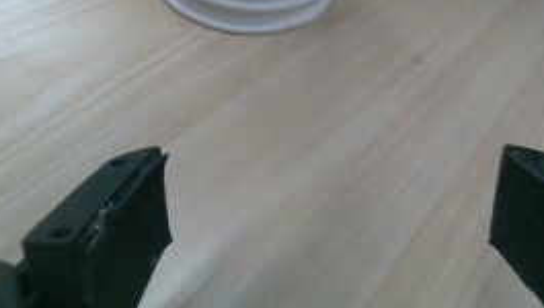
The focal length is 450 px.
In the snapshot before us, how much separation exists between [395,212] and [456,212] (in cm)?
2.3

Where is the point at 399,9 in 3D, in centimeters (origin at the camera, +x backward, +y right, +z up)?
(-21.8, 6.4, 7.2)

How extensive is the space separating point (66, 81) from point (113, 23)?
35 mm

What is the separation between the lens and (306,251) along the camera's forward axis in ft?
0.445

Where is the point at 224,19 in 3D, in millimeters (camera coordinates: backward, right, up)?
(-183, -19, 56)

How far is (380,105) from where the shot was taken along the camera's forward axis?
17.6 centimetres

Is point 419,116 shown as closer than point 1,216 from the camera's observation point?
No

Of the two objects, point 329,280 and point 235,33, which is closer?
point 329,280

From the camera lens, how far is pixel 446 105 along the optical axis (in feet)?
0.597

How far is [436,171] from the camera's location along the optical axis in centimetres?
16.1

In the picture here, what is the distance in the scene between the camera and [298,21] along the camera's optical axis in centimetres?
19.2

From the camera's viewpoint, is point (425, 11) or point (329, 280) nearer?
point (329, 280)

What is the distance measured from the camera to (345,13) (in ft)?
0.686

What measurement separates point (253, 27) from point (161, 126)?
0.061m

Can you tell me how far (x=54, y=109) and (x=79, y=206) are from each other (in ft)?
0.312

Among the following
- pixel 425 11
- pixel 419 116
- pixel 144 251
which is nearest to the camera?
pixel 144 251

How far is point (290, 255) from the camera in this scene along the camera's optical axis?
0.134 metres

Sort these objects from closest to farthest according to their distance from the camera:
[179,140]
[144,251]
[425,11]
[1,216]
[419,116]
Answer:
[144,251] → [1,216] → [179,140] → [419,116] → [425,11]

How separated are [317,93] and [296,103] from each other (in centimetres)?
1.1

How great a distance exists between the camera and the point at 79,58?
168 millimetres

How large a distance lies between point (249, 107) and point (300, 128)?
0.81 inches

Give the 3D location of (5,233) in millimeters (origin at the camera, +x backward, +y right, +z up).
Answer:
(-126, -75, -22)

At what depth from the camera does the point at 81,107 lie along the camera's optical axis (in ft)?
0.509
